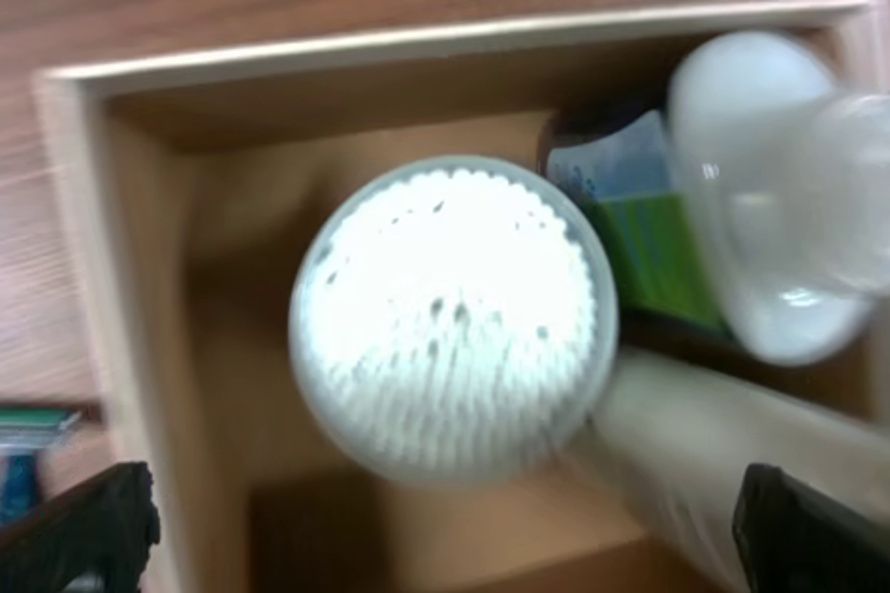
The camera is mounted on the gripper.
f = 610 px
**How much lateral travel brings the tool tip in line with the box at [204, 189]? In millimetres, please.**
left 84 millimetres

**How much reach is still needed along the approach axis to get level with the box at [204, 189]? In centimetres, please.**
13.1 centimetres

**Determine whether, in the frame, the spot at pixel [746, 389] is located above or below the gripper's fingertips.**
above

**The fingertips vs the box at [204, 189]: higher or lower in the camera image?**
lower

